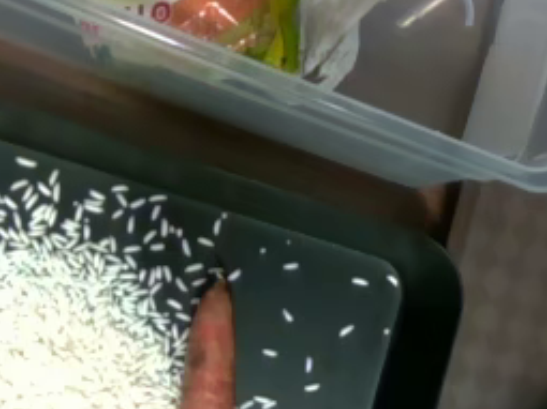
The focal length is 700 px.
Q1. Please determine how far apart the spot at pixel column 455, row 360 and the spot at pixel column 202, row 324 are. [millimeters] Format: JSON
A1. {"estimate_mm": 115}

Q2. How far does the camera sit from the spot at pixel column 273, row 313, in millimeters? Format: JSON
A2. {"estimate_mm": 289}

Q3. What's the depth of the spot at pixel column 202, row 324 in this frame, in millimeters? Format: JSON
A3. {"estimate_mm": 270}

